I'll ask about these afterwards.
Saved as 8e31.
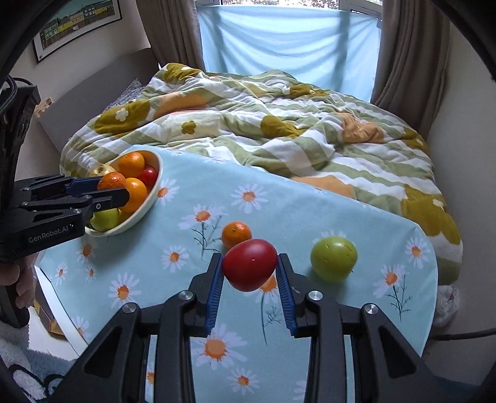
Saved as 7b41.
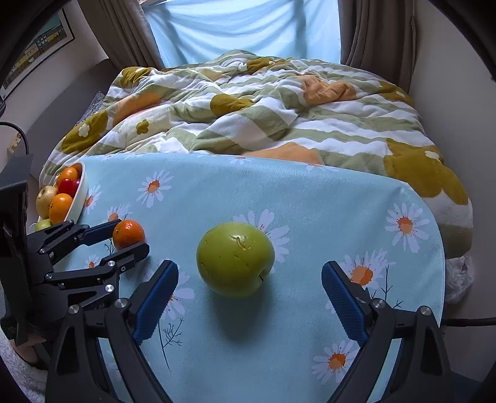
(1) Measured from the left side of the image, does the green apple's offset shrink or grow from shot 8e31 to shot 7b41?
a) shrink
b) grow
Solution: a) shrink
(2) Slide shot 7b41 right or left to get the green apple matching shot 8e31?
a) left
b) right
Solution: b) right
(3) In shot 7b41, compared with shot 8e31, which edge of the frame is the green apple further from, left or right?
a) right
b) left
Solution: a) right
